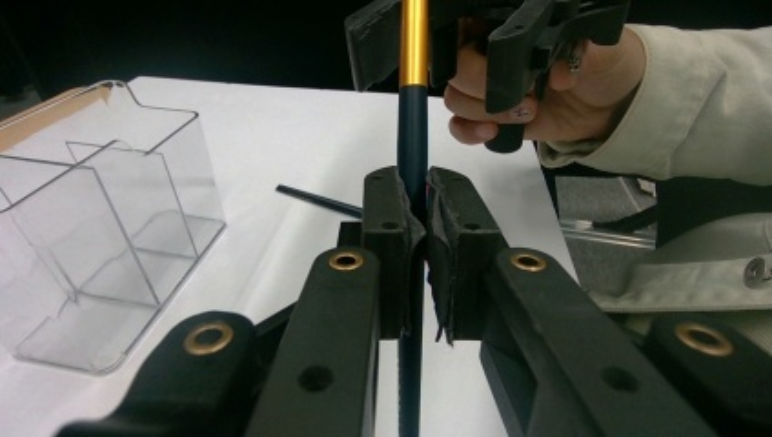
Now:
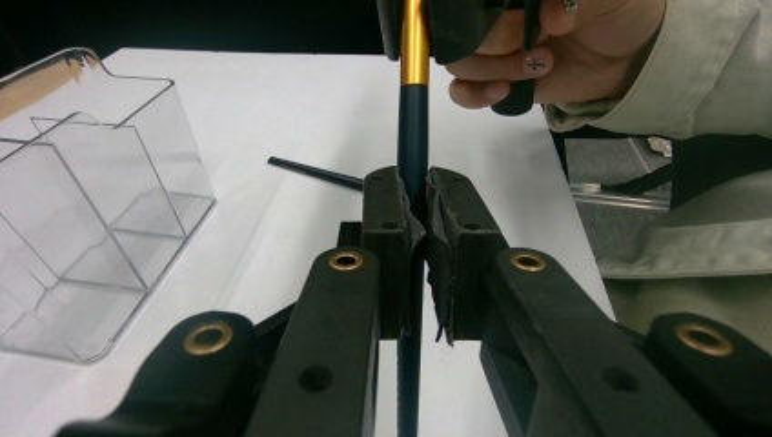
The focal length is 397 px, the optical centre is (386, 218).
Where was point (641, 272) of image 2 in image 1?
[626, 305]
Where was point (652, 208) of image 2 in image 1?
[641, 246]
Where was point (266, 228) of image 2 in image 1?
[273, 252]
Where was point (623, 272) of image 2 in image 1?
[610, 305]
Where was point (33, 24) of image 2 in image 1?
[49, 49]
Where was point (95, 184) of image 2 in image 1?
[124, 205]
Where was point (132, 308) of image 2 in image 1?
[144, 323]
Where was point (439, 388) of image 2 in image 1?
[434, 408]
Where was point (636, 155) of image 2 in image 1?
[626, 194]
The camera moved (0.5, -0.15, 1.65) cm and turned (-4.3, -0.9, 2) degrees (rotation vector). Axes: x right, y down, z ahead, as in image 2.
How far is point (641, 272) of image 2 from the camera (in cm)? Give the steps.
Match in image 1: (626, 305)
Lens distortion: small
Corrected for the turn = (626, 305) rotated by (4.3, 0.9, -2) degrees = (634, 266)
Parallax in x = 634 - 641 = -7 px, too small to triangulate
Estimated depth ≈ 27.7 cm
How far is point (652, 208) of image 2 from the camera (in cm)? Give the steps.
Match in image 1: (641, 246)
Lens distortion: small
Corrected for the turn = (641, 246) rotated by (4.3, 0.9, -2) degrees = (650, 207)
Parallax in x = 650 - 652 = -2 px, too small to triangulate
Estimated depth ≈ 155.7 cm
